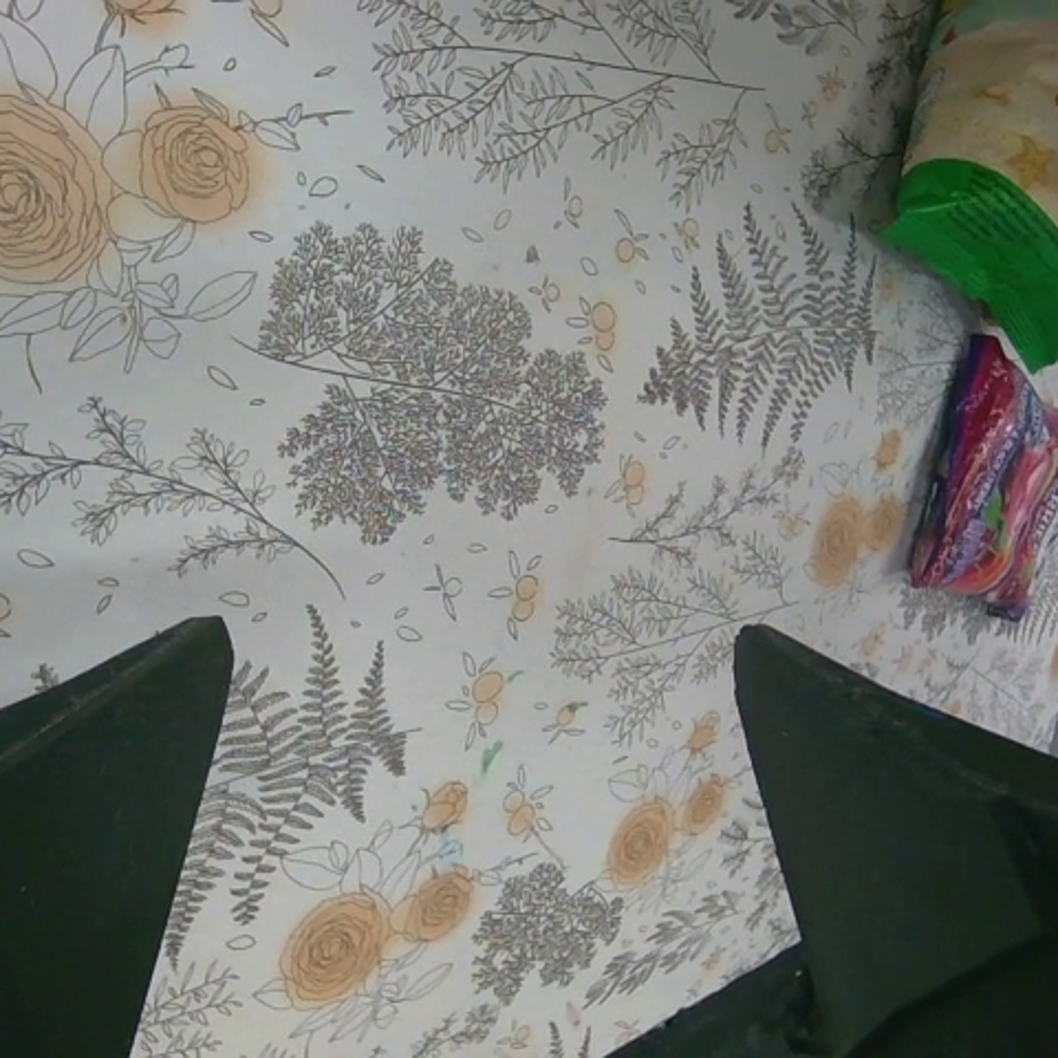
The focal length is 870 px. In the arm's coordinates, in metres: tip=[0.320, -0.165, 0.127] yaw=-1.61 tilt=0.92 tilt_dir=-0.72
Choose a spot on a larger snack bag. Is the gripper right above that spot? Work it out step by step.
Larger snack bag: at (1056, 122)
Where the gripper would land: (229, 537)
Error right in the image: about 0.299 m
Error up in the image: about 0.136 m
Image right, in the arm's axes = (cos(yaw), sin(yaw)) = (cos(-1.61), sin(-1.61)) = (-0.039, -0.999)
Image up, in the arm's axes = (-sin(yaw), cos(yaw)) = (0.999, -0.039)
Move = error right * image right + error up * image up = 0.299 * (-0.039, -0.999) + 0.136 * (0.999, -0.039) = (0.124, -0.304) m
Goal = tip + move = (0.320, -0.165) + (0.124, -0.304) = (0.444, -0.469) m
Distance to move = sqrt(0.124^2 + (-0.304)^2) = 0.328 m
Lined up (within 0.02 m)? 0.328 >= 0.02, so no
